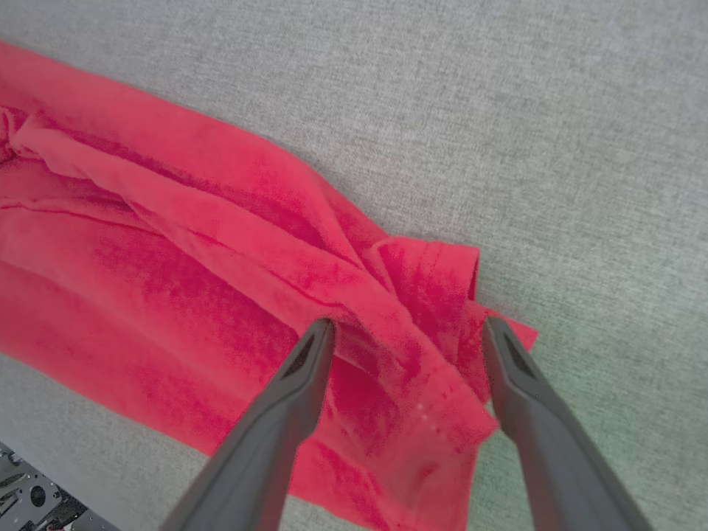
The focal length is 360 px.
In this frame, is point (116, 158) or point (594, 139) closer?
point (594, 139)

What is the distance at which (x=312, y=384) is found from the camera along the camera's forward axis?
84 millimetres

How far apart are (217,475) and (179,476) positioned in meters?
0.13

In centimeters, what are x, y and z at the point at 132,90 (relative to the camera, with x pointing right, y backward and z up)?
(-9.7, -17.1, 7.7)

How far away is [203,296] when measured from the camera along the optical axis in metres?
0.15

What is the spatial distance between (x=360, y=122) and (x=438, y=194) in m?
0.04

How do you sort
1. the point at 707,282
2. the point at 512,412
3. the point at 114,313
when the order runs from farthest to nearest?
the point at 114,313, the point at 707,282, the point at 512,412

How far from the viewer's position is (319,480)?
13.8 centimetres

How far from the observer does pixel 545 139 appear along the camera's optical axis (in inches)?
4.93

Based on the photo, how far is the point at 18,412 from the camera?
0.674 feet

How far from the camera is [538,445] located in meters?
0.06

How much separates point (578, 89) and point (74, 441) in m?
0.28

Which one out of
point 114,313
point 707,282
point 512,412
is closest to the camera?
point 512,412

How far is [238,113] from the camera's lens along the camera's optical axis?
16.3 centimetres

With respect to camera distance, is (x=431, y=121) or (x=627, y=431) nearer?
(x=627, y=431)

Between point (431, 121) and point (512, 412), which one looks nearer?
point (512, 412)

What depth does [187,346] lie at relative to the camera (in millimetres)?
148

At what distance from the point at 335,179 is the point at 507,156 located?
6.6 centimetres

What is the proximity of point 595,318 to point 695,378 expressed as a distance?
3.6 cm

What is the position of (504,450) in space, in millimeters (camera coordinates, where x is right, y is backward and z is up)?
(52, -121, -65)

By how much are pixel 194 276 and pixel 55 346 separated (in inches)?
3.30

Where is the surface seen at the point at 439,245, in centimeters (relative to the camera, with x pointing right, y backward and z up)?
(2.8, -11.7, 0.7)

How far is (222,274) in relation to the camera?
0.14 metres
